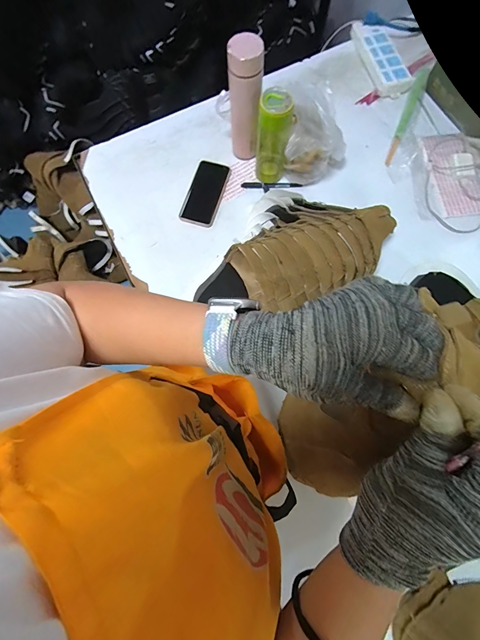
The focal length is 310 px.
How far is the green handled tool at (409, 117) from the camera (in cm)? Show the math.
Edges: (424, 68), (389, 166)
True size parallel to the image plane ≈ 25.9 cm
Apparent size = √((424 - 389)² + (166 - 68)²) = 104 px
Depth = focal length × true size / apparent size = 310 × 25.9 / 104 = 77.2 cm
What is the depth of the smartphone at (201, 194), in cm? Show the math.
Edges: (215, 162), (194, 224)
True size parallel to the image plane ≈ 15.2 cm
Apparent size = √((215 - 194)² + (224 - 162)²) = 65 px
Depth = focal length × true size / apparent size = 310 × 15.2 / 65 = 72.5 cm
